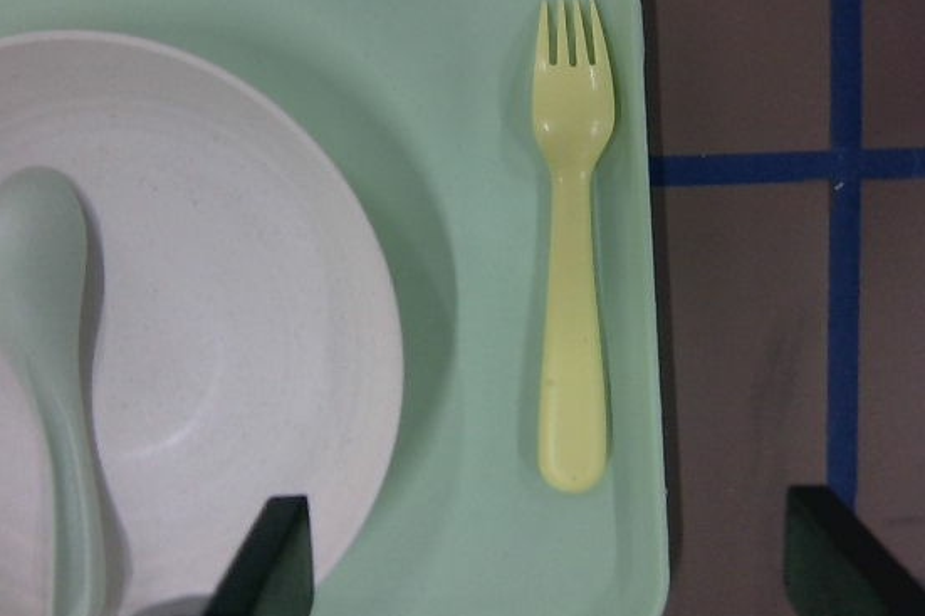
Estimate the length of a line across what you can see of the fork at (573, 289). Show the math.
Actual size ~ 15.5 cm
Endpoints: (573, 2), (573, 492)
Size in the image = 492 - 2 = 490 px
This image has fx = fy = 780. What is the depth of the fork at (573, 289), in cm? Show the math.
Distance from the camera = focal length * actual size / size in the image = 780 * 15.5 / 490 = 24.7 cm
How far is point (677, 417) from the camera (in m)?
0.26
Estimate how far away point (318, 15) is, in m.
0.25
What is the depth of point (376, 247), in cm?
22.8
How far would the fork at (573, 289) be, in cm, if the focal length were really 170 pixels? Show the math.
Distance from the camera = focal length * actual size / size in the image = 170 * 15.5 / 490 = 5.4 cm
